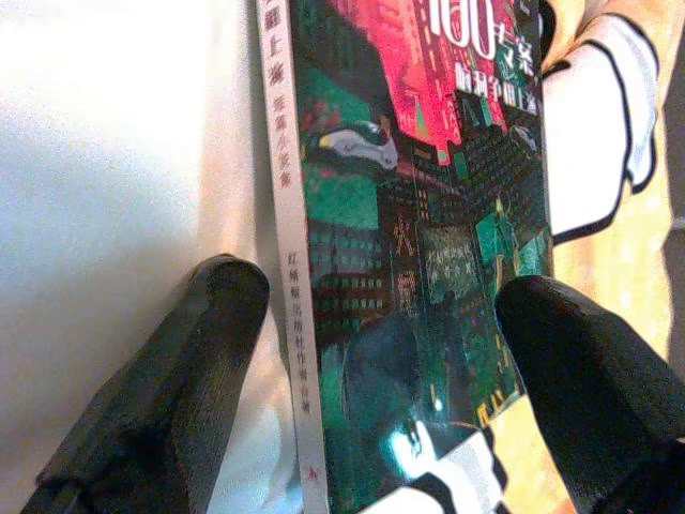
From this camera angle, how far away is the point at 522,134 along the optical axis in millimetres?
171

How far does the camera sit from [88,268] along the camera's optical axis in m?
0.079

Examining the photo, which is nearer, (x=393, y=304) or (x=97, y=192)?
(x=97, y=192)

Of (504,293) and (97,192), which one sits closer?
(97,192)

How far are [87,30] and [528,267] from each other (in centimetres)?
15.4

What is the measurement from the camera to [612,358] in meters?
0.065

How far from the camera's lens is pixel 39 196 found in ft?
0.241

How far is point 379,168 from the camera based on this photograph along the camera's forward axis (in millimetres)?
110

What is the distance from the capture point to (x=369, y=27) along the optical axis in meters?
0.107

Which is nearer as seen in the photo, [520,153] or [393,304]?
[393,304]

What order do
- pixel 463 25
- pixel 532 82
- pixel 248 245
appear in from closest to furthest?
pixel 248 245 → pixel 463 25 → pixel 532 82

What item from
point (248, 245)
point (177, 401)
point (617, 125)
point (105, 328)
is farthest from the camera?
point (617, 125)

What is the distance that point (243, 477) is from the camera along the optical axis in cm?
10.5

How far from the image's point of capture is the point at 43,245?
0.243ft

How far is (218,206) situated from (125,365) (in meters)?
0.045

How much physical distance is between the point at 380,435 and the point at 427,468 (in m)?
0.024

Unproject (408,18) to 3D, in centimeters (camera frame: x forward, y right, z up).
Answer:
(11.8, 1.7, 6.5)

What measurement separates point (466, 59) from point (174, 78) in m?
0.094

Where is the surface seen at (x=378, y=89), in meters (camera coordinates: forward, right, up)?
(0.109, 0.008, 0.042)

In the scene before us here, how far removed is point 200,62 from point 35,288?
5.6cm

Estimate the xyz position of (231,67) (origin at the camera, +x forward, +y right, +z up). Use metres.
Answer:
(0.099, -0.026, 0.044)

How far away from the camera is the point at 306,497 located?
0.096 m

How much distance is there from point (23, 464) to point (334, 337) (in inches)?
2.35
